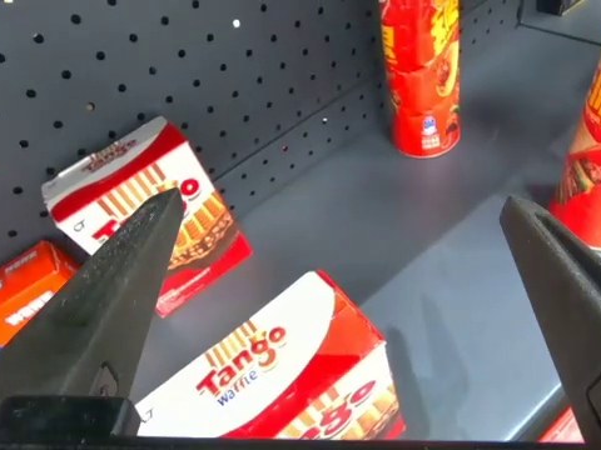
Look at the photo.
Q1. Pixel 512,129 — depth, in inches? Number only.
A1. 16.2

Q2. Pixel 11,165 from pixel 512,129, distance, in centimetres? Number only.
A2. 42.3

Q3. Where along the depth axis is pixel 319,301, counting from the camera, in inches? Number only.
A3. 6.5

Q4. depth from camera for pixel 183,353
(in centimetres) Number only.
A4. 32.6

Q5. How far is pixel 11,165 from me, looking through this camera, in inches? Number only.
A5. 10.8

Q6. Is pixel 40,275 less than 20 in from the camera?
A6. yes

